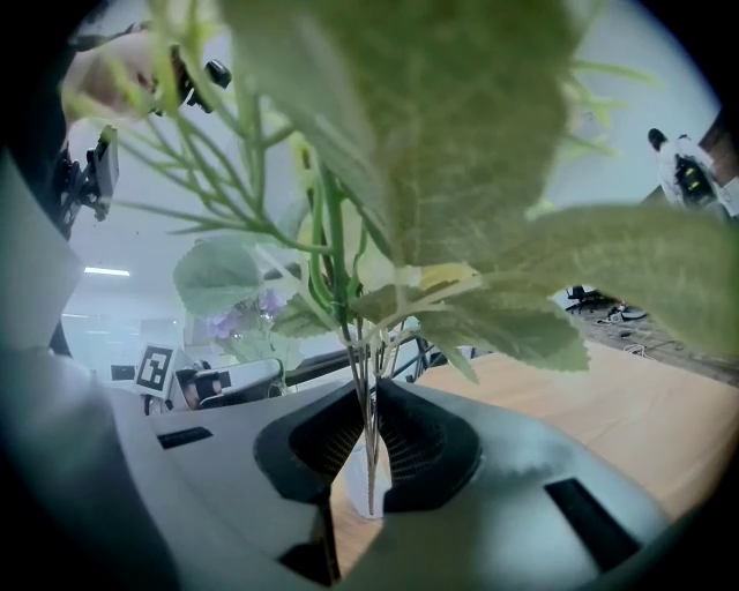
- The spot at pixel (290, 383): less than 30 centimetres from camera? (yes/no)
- no
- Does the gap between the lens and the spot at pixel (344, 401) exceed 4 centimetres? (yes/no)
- yes
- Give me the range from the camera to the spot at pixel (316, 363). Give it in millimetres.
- The distance between the lens and the spot at pixel (316, 363) is 606 millimetres.
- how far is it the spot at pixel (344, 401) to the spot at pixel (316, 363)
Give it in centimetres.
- Straight-line distance, the spot at pixel (344, 401) to the spot at pixel (316, 363): 58.3 centimetres.
